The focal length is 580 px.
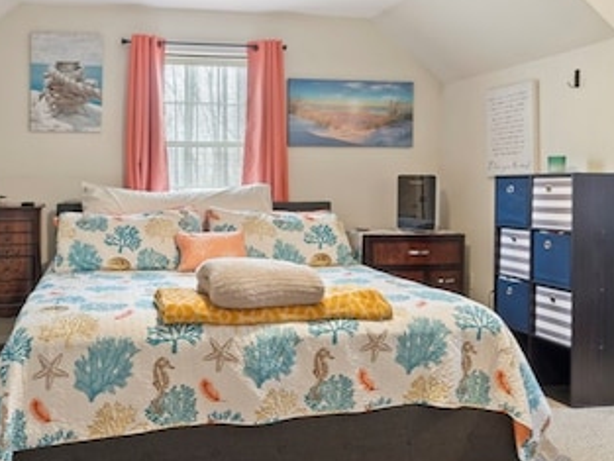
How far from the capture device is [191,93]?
13.7 feet

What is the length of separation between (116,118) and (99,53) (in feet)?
1.57

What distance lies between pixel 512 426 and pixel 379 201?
2.42 m

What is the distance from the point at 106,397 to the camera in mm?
1932

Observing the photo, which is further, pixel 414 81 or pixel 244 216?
pixel 414 81

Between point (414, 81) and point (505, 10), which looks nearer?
point (505, 10)

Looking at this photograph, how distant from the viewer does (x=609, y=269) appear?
338cm

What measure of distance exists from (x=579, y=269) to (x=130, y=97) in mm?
2897

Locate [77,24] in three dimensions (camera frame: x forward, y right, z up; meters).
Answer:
(3.85, -1.63, 1.47)

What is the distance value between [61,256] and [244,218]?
1122mm

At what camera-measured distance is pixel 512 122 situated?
13.4 ft

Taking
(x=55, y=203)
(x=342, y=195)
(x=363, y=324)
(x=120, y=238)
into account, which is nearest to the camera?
(x=363, y=324)

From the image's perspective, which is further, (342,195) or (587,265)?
(342,195)

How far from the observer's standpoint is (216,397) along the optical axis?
2069 millimetres

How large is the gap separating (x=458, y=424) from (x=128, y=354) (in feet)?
4.34

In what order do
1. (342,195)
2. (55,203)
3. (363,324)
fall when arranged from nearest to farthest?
(363,324) → (55,203) → (342,195)

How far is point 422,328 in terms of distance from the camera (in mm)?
2363

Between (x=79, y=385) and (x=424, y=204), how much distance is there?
3.00m

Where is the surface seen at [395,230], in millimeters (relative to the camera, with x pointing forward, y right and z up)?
(4515, 615, 9)

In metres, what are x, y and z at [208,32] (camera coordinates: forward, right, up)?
(4.17, -0.73, 1.47)

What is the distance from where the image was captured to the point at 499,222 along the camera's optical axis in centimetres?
386

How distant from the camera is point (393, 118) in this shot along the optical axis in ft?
15.4

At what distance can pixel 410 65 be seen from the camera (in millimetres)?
4738
